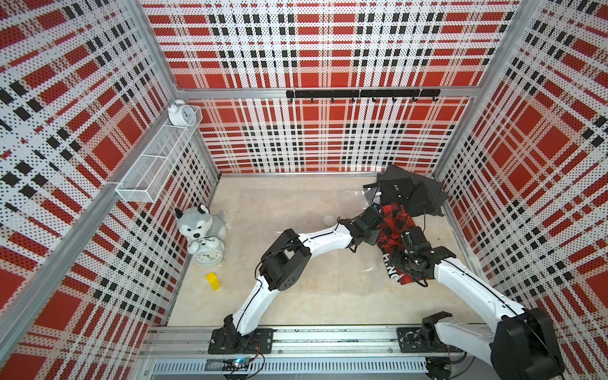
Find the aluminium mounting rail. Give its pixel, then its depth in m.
(369, 342), 0.761 m
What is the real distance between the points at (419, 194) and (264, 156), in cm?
79.9
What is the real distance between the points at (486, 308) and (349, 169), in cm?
91.7
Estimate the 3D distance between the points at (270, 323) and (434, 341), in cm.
51.0
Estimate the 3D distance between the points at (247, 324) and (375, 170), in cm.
96.3
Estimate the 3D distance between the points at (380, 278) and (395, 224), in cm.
25.7
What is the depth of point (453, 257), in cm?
58.5
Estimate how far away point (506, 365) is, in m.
0.418
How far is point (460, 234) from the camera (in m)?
1.064
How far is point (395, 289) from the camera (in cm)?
85.8
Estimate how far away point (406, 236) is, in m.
0.702
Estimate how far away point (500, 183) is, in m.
0.849
